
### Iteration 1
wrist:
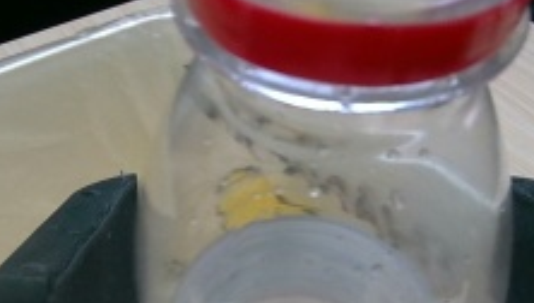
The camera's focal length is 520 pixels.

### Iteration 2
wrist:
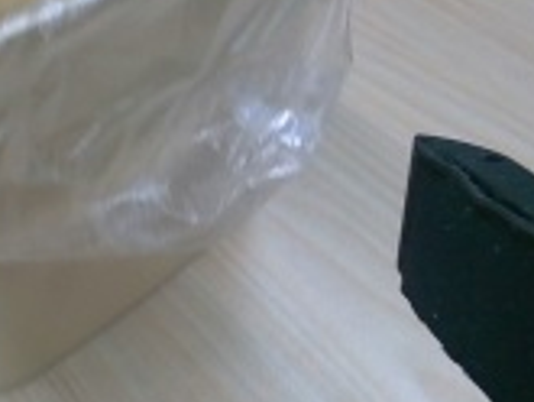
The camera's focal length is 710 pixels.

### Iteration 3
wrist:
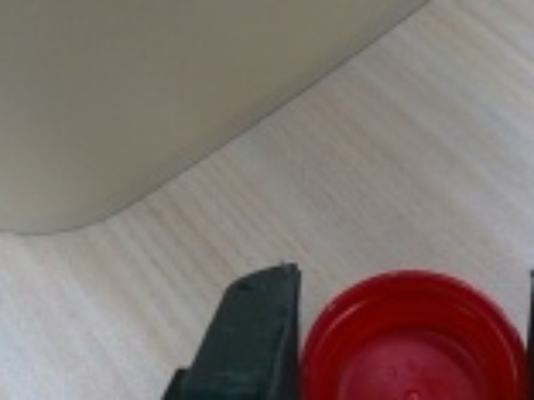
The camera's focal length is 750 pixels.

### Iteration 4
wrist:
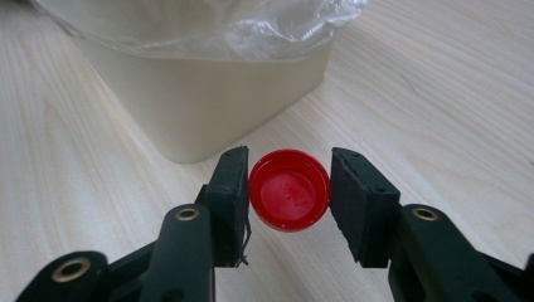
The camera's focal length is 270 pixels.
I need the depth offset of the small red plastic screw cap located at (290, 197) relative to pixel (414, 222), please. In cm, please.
The small red plastic screw cap located at (290, 197) is farther by 3.0 cm.
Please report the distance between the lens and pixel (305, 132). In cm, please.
Roughly 18.3 cm.
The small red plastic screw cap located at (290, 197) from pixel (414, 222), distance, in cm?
They're about 4.1 cm apart.
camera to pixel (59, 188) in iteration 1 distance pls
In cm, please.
It's about 19.1 cm away.
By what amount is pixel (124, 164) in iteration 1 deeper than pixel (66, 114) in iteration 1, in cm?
Approximately 2.7 cm.
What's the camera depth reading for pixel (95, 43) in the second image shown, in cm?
Somewhere near 12.9 cm.
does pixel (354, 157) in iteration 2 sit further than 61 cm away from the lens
No.
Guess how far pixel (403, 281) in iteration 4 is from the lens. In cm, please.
Its depth is about 6.8 cm.
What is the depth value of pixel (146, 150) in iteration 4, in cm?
Around 17.6 cm.
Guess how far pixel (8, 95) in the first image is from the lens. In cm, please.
The camera is 16.3 cm from pixel (8, 95) in the first image.
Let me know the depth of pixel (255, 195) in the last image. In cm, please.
About 9.5 cm.
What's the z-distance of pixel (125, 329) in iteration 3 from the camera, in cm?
Maybe 12.7 cm.
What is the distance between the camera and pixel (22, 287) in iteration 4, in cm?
13.4 cm from the camera.
